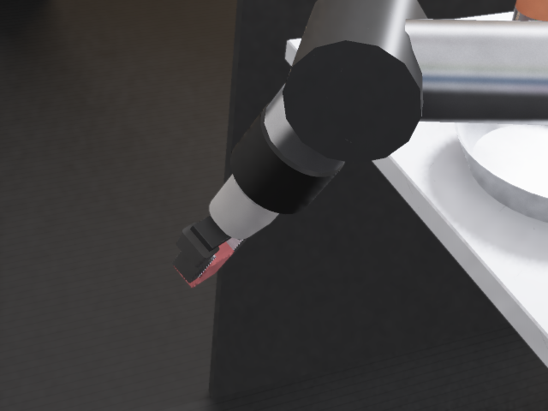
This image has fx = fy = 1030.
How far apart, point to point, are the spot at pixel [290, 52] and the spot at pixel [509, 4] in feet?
Around 1.5 feet.
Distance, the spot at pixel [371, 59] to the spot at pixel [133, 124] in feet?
Somewhere around 6.7 feet.
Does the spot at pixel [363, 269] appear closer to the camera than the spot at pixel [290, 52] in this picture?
No
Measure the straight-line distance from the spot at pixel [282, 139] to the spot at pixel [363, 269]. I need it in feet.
Around 3.9 feet.
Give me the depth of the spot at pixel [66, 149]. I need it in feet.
Roughly 8.1 feet from the viewpoint.
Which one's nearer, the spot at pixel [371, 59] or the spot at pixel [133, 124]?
The spot at pixel [371, 59] is closer.
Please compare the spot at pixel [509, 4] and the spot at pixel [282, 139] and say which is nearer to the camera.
The spot at pixel [282, 139] is nearer the lens.
